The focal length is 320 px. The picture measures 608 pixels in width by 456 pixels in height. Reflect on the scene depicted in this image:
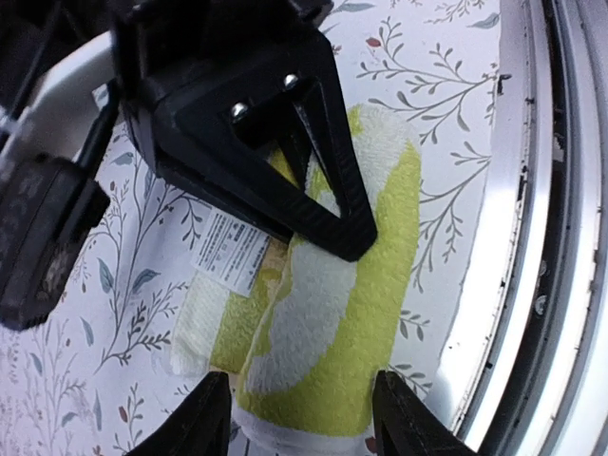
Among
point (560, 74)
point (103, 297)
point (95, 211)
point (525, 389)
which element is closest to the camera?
point (95, 211)

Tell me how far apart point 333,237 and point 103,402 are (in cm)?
20.0

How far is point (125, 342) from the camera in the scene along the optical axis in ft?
0.580

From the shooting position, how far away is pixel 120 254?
0.657 ft

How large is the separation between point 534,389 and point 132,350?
0.217 meters

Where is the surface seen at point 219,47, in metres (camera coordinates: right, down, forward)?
(-0.023, -0.050, 0.080)

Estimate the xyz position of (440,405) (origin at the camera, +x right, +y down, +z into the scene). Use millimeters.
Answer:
(59, 77, 114)

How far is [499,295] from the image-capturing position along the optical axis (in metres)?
0.128

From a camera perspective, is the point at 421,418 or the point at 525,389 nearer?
the point at 421,418

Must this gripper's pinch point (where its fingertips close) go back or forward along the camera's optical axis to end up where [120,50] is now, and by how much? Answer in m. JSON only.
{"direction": "back", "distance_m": 0.024}

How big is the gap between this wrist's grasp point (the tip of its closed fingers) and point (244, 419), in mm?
28

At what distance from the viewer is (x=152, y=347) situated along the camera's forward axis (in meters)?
0.168

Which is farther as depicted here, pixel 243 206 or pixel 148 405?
pixel 148 405

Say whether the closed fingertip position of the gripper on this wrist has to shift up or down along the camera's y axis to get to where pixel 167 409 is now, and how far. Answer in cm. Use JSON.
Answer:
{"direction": "down", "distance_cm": 5.4}

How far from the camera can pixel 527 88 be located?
0.488 feet

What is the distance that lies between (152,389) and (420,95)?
22.3 cm

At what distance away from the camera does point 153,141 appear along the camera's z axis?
0.093 m

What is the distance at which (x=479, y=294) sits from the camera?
0.414 feet

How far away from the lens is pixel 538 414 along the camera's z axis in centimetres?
9.2

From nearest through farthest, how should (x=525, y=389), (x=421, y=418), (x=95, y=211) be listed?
1. (x=421, y=418)
2. (x=95, y=211)
3. (x=525, y=389)

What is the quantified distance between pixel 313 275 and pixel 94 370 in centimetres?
18.5

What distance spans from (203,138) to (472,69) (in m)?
0.150

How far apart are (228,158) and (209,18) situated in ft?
0.127

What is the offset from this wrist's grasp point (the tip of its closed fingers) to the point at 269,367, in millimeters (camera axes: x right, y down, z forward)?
(-11, -2, 12)

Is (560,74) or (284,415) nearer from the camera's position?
(284,415)

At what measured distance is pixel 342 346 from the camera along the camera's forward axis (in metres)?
0.106

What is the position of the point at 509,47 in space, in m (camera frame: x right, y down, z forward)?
(0.125, -0.105, 0.146)
